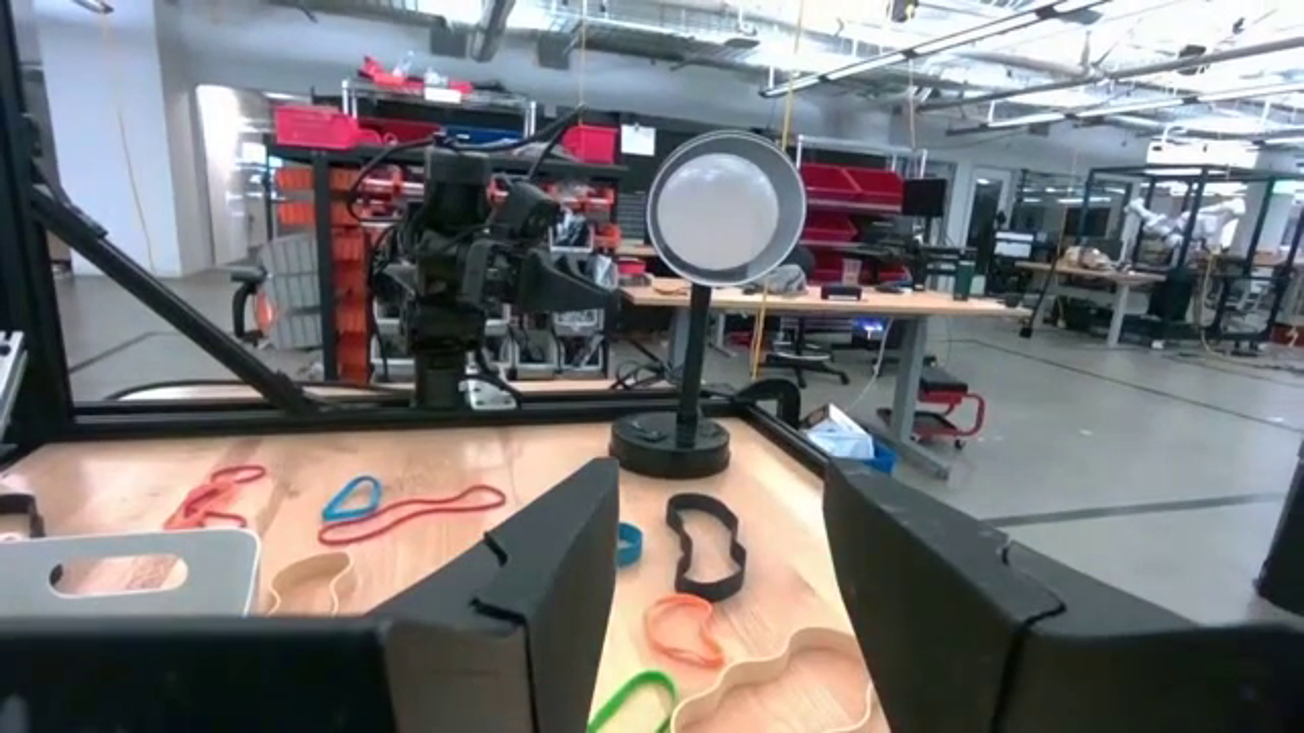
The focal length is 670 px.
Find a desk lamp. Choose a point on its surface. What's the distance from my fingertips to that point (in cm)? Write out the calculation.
Where the fingertips would meet: at (719, 482), depth ~ 10.9 cm
Desk lamp: at (726, 196), depth ~ 51.0 cm
Ahead = object depth - fingertip depth = 51.0 - 10.9 = 40.1 cm
Right of the fingertips ~ 4.4 cm
Down from the fingertips ~ -15.1 cm
Total distance = sqrt(ahead**2 + right**2 + down**2) = sqrt(40.1**2 + 4.4**2 + (-15.1)**2) = 43.1 cm
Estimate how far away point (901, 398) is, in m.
2.946
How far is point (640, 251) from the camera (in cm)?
258.5
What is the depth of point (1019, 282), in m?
5.170
